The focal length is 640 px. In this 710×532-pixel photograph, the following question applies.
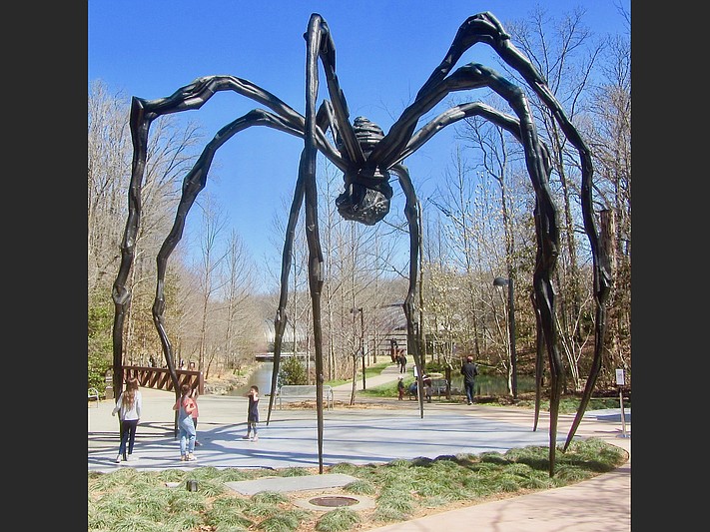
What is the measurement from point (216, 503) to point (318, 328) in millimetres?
1582

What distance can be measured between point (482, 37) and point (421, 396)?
18.0 feet

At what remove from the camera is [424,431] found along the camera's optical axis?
958 cm

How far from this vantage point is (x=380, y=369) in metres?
38.8

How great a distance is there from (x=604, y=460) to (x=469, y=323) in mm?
21193

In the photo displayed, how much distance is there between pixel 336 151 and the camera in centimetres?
633

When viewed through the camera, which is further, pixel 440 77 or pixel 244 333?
pixel 244 333

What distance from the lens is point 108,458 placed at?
7.33 meters

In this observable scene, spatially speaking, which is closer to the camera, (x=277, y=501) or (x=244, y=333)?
(x=277, y=501)

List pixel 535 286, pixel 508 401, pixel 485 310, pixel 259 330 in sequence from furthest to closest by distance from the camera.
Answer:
pixel 259 330
pixel 485 310
pixel 508 401
pixel 535 286

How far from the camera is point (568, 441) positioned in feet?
18.3

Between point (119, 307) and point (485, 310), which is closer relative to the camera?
point (119, 307)

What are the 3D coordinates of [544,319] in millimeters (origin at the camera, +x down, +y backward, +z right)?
(443, -5231, 1558)

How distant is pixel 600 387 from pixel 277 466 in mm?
13518

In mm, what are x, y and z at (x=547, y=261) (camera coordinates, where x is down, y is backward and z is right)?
(-41, -5258, 1591)

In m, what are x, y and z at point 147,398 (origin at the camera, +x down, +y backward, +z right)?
(4.09, -19.70, -6.39)

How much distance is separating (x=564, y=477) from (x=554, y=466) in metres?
0.26

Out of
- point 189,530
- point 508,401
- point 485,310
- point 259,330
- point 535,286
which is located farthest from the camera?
point 259,330

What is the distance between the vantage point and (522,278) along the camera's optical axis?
66.6 feet

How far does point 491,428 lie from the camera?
10001mm

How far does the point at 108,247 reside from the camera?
24.3 metres

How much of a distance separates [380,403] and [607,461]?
9868 millimetres

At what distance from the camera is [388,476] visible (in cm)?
603
